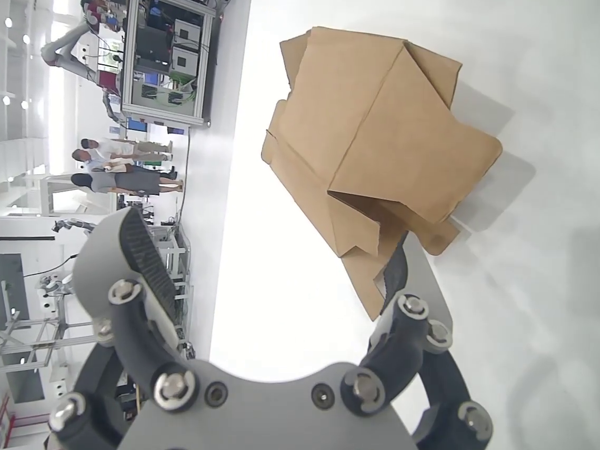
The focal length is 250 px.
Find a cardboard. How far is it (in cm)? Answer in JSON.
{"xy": [366, 143], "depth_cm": 12.9}
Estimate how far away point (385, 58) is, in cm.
11.8
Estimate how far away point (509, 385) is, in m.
0.108
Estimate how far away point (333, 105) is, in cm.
14.6
